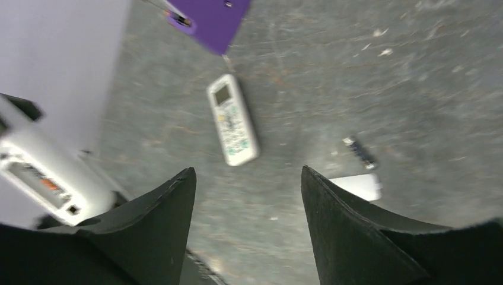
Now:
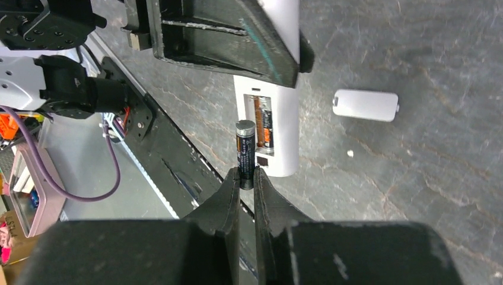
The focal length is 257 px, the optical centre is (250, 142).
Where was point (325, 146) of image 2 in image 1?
hidden
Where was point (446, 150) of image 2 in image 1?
[439, 217]
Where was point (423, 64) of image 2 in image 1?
[383, 143]
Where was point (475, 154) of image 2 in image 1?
[467, 216]
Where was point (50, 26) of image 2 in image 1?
moved
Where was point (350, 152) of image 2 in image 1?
hidden
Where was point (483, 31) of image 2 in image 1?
[419, 108]
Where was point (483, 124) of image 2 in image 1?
[460, 186]
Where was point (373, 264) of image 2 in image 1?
on the gripper
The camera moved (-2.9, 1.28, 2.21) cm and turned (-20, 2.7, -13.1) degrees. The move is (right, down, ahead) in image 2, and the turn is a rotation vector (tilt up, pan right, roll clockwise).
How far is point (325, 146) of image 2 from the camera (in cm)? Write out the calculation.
Same point in image 1: hidden, so can't triangulate
Depth ~ 29.4 cm
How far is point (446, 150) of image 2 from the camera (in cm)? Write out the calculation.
Same point in image 1: (439, 217)
Lens distortion: small
With the camera's turn undone = (439, 217) rotated by (20, -2.7, 13.1) degrees = (400, 161)
Parallax in x = 400 - 446 = -46 px
Pixels from centre = 400 - 250 = 150 px
Depth = (focal length * move right - pixels from centre * move ahead) / parallax = (257 * (-2.9) - 150 * 2.21) / (-46) = (-745.3 - 331.5) / (-46) = -1076.8 / (-46) = 23.4 cm
